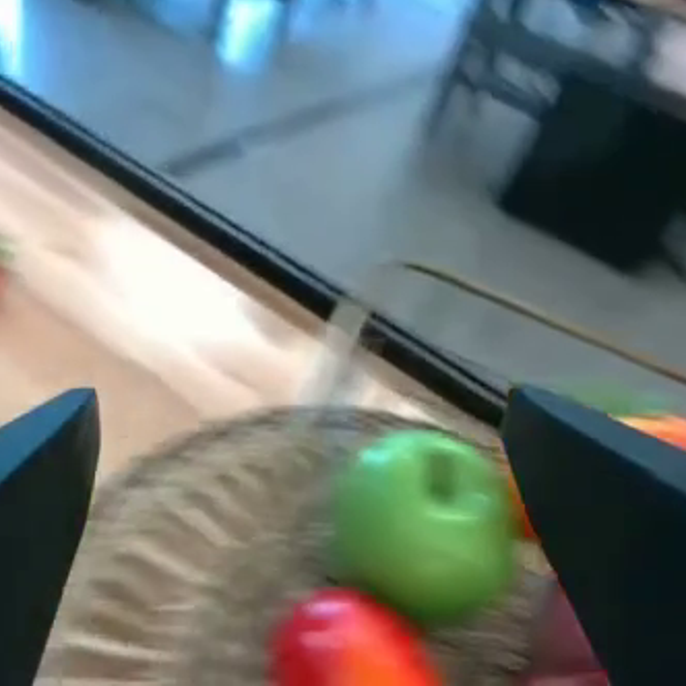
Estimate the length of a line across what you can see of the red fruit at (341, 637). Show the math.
Actual span ≈ 5.0 cm
Edges: (275, 637), (414, 637)
Span in pixels = 414 − 275 = 139 px
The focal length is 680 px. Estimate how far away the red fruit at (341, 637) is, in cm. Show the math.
Depth = focal length × actual span ÷ span in pixels = 680 × 5.0 ÷ 139 = 24.5 cm
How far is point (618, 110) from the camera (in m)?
2.23
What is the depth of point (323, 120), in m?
2.72
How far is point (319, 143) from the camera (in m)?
2.57
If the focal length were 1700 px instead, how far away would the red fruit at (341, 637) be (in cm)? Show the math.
Depth = focal length × actual span ÷ span in pixels = 1700 × 5.0 ÷ 139 = 61.2 cm
